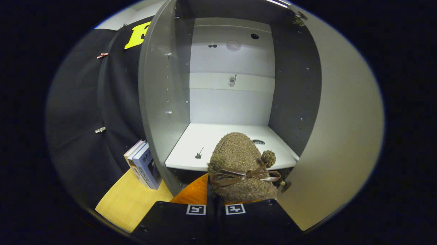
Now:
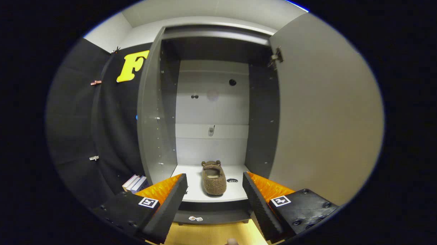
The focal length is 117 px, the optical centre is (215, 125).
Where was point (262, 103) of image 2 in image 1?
[290, 53]
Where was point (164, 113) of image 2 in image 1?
[178, 56]
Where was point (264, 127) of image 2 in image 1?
[296, 76]
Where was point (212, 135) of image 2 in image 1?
[233, 86]
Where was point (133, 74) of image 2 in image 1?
[142, 39]
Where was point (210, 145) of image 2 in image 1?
[231, 97]
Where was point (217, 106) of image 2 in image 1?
[239, 56]
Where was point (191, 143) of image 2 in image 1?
[208, 96]
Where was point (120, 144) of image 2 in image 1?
[129, 109]
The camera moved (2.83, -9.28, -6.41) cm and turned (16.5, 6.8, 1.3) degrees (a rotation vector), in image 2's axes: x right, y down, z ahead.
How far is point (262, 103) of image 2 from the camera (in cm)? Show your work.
Match in image 1: (290, 53)
Lens distortion: too large to triangulate
Depth by eye ≈ 38.9 cm
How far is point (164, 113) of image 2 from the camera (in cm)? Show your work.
Match in image 1: (178, 56)
Lens distortion: too large to triangulate
Depth by eye ≈ 36.4 cm
